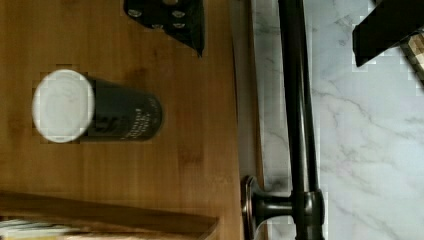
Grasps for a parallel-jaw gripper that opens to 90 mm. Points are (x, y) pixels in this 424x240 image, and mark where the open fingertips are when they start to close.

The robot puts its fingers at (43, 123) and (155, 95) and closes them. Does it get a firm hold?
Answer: Yes

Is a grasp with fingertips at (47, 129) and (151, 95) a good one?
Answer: Yes

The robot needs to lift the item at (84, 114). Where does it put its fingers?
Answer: [[91, 158], [103, 62]]

